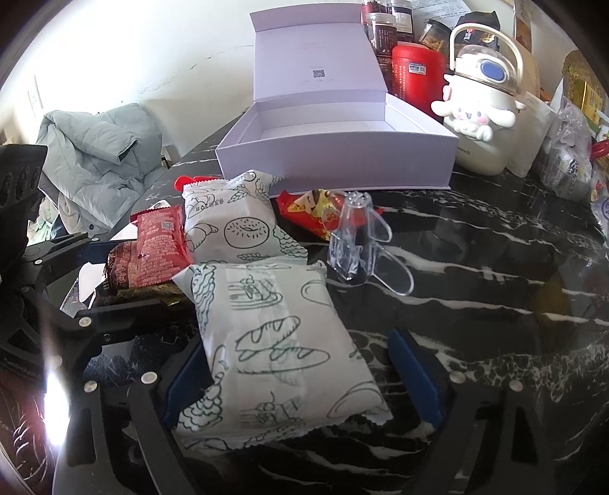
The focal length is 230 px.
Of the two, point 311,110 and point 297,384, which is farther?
point 311,110

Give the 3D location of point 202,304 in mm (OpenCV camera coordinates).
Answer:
(-38, 15, 82)

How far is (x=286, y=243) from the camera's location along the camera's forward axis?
143 millimetres

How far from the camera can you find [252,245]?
0.142 metres

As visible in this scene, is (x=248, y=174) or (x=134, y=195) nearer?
(x=248, y=174)

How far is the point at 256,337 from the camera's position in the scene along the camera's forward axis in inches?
2.72

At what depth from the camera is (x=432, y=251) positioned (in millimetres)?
153

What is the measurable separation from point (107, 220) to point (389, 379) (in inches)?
29.48

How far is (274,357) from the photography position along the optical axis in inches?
2.61

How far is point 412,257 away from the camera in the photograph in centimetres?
15.2

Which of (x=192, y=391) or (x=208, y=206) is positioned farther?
(x=208, y=206)

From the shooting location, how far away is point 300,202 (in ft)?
0.516

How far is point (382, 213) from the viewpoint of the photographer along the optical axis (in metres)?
0.184

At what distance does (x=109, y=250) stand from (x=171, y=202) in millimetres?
125

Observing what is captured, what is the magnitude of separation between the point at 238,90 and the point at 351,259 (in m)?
0.711

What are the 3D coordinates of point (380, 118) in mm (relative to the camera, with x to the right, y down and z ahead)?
(135, -249, 331)

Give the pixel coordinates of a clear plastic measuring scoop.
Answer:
(354, 243)

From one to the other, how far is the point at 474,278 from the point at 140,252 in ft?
0.731
